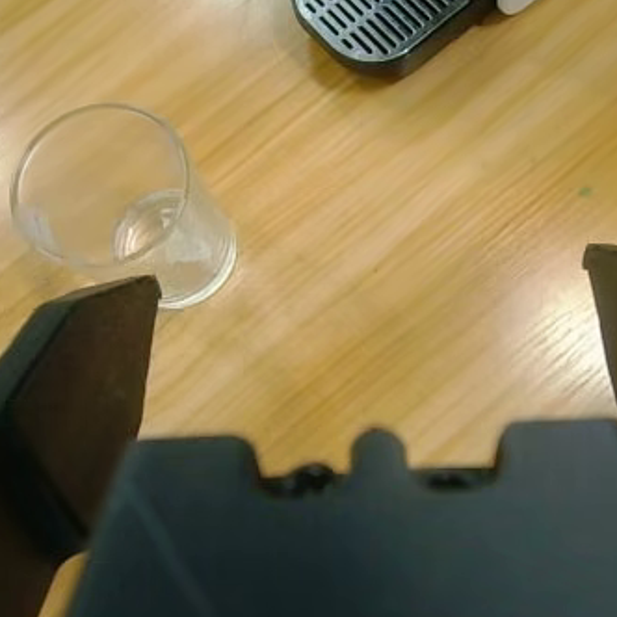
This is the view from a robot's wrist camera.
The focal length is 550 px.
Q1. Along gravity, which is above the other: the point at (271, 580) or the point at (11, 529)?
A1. The point at (271, 580)

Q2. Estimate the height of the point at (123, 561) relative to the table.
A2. 0.235 m

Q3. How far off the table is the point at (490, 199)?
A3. 0.000 m

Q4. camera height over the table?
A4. 0.285 m

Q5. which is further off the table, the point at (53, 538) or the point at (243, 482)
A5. The point at (243, 482)

